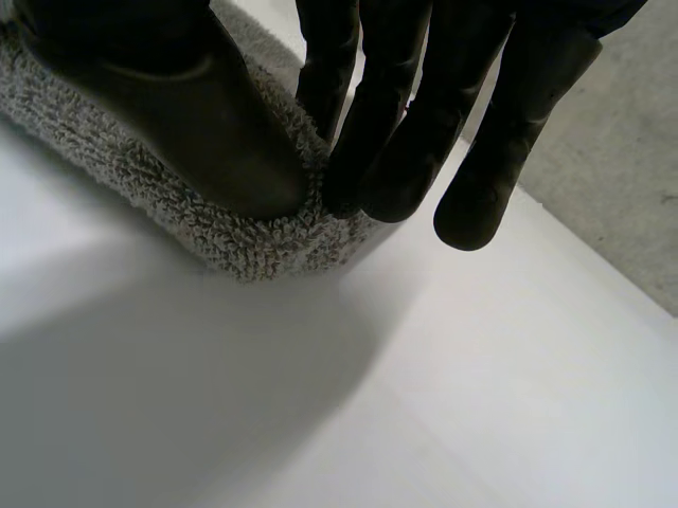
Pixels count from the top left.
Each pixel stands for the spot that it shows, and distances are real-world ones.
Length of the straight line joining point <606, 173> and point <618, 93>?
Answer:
10cm.
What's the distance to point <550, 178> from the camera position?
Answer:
59cm.
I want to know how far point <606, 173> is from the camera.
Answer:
56cm.
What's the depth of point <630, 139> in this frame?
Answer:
53cm.
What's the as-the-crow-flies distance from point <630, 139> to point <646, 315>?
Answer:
23cm.
